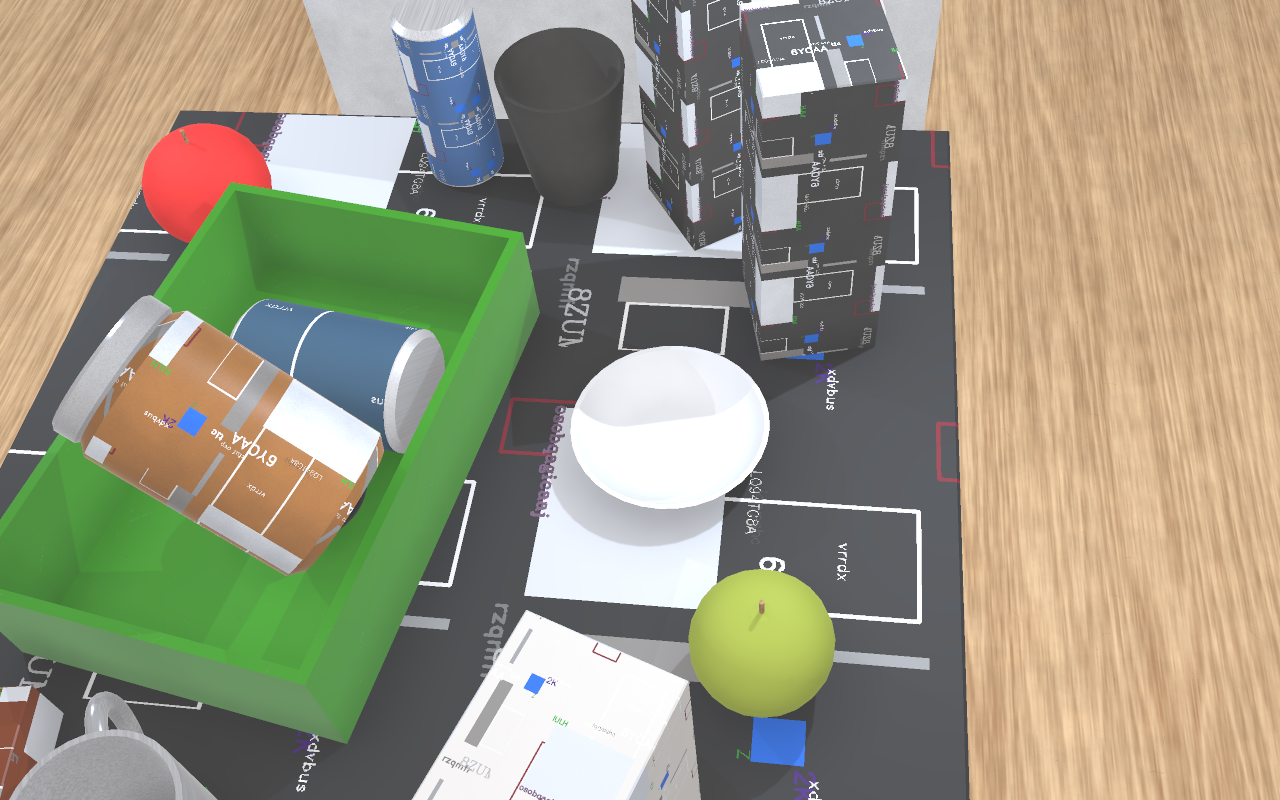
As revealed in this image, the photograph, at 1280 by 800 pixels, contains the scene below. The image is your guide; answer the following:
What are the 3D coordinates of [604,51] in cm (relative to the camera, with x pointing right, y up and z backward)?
(-2.4, 23.2, -83.0)

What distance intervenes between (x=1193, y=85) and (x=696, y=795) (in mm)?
1809

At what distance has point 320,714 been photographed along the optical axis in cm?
61.8

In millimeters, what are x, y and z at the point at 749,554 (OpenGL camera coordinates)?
(61, -86, -695)

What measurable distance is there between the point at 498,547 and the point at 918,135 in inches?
16.77

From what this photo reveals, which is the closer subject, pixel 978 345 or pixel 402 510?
pixel 402 510

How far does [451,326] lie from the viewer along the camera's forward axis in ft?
2.646

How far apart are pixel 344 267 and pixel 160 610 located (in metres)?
0.252

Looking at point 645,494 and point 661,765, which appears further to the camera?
point 645,494

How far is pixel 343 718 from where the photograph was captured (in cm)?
63.6

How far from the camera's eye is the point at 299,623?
68.7 centimetres

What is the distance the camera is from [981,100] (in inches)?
79.74

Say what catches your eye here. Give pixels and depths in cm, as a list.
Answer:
- can (448, 89): 81.2 cm
- cup (568, 137): 80.5 cm

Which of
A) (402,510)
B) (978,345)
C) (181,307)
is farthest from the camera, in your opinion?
(978,345)

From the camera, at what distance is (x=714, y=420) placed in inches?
29.37

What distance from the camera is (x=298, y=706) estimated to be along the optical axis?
618 millimetres

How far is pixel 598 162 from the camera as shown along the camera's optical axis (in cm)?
83.7

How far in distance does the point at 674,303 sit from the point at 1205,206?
4.415ft
